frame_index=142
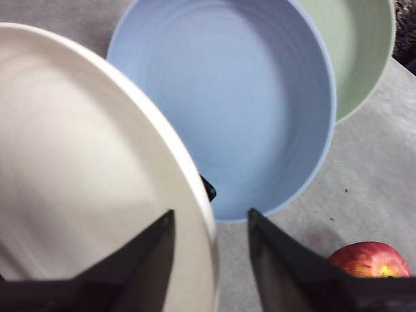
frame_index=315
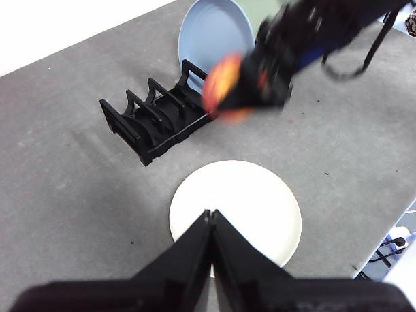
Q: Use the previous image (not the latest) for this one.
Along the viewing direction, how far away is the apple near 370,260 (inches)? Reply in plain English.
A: Roughly 10.8 inches.
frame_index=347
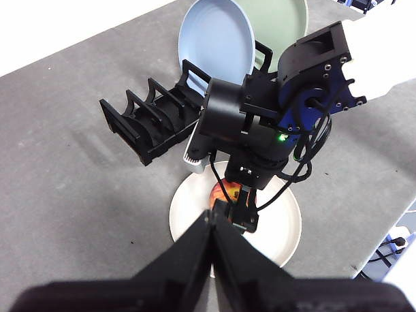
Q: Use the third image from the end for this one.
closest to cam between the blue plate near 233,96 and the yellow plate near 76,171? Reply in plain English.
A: That would be the yellow plate.
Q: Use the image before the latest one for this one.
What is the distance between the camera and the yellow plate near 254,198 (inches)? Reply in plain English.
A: The depth is 20.3 inches.
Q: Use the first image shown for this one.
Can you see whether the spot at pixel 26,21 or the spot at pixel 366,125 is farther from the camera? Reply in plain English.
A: The spot at pixel 366,125, by depth.
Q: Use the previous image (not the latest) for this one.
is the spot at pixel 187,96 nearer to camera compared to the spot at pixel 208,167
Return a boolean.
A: false
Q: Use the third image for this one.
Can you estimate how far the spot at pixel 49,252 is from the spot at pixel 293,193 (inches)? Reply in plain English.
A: That's roughly 15.6 inches.
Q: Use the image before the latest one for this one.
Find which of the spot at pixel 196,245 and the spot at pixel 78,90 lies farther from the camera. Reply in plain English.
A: The spot at pixel 78,90 is farther.
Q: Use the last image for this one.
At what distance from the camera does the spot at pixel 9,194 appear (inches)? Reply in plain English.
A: Somewhere near 20.8 inches.
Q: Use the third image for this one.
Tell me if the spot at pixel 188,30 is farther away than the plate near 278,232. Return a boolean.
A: true
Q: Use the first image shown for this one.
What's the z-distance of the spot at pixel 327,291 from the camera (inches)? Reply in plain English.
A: I'd say 2.4 inches.
